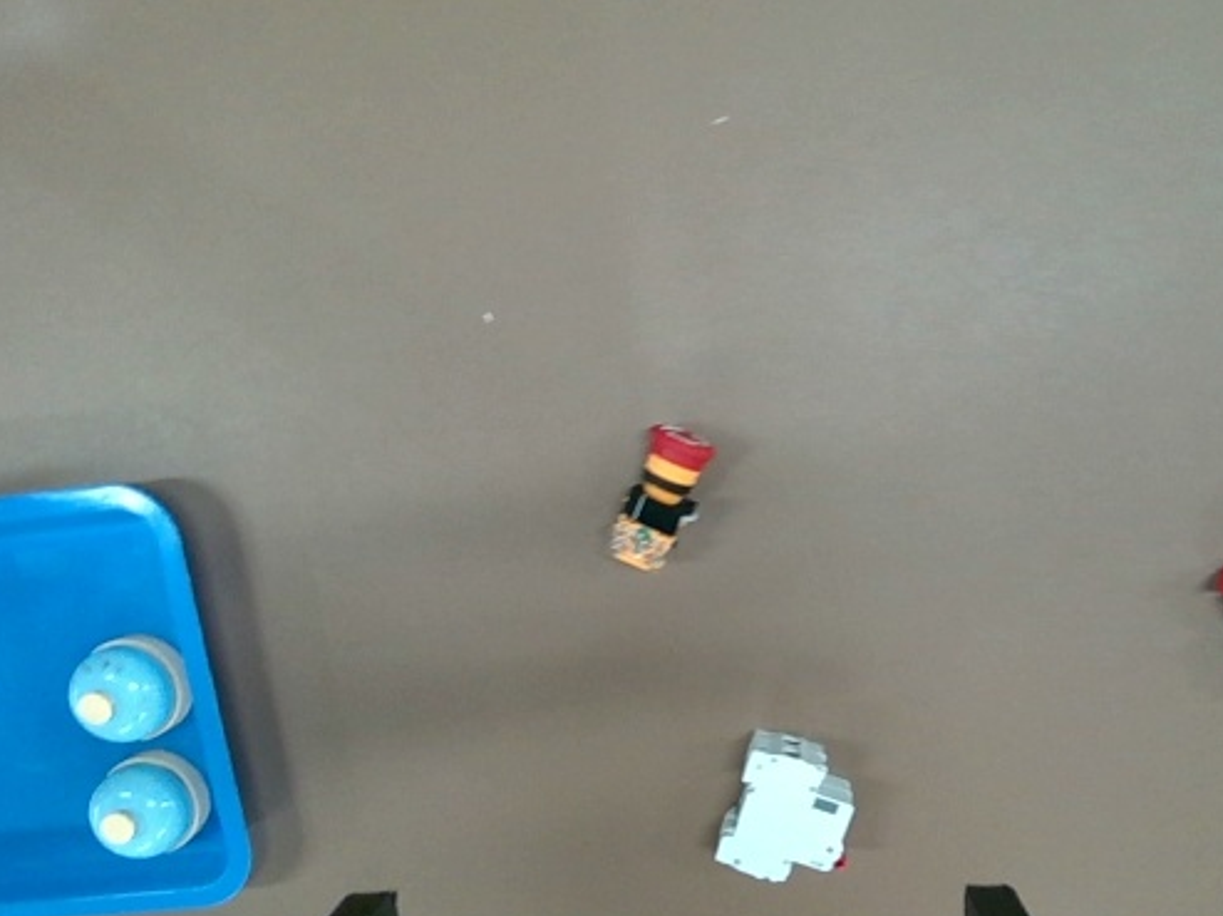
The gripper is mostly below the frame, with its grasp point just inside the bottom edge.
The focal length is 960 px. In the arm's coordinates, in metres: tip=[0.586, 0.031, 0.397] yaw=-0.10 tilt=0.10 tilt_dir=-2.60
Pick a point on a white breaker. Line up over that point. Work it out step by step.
White breaker: pixel (792, 815)
Where the gripper would land: (773, 539)
Error right in the picture ≈ 0.011 m
Error up in the picture ≈ -0.156 m
Picture right, in the arm's axes = (cos(yaw), sin(yaw)) = (cos(-0.10), sin(-0.10)) = (0.995, -0.100)
Picture up, in the arm's axes = (-sin(yaw), cos(yaw)) = (0.100, 0.995)
Move = error right * picture right + error up * picture up = 0.011 * (0.995, -0.100) + (-0.156) * (0.100, 0.995) = (-0.005, -0.156) m
Goal = tip + move = (0.586, 0.031) + (-0.005, -0.156) = (0.581, -0.125) m
Distance to move = sqrt((-0.005)^2 + (-0.156)^2) = 0.156 m
Lined up already (within 0.02 m)? 0.156 >= 0.02, so no
